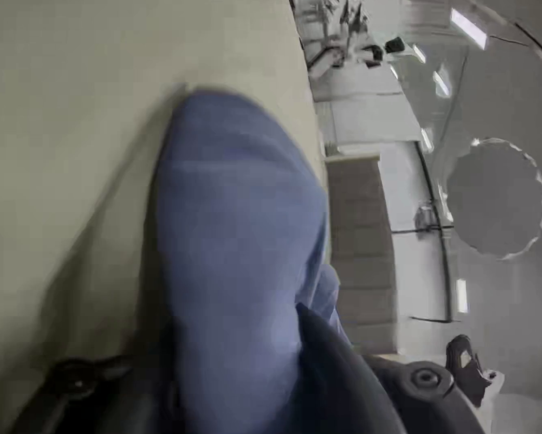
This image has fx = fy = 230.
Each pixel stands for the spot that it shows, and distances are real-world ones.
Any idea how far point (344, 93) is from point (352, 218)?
Close to 2.833 m.
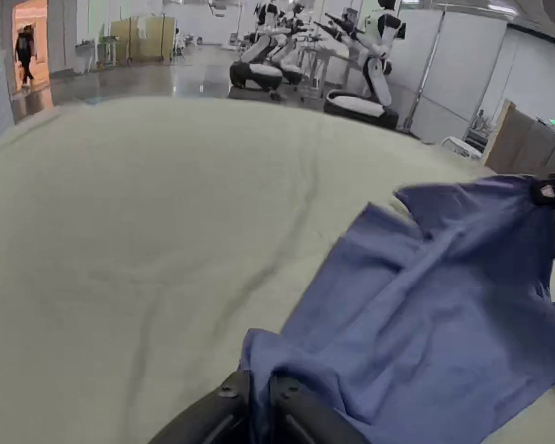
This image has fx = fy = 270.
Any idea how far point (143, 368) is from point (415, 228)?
Close to 0.383 m.
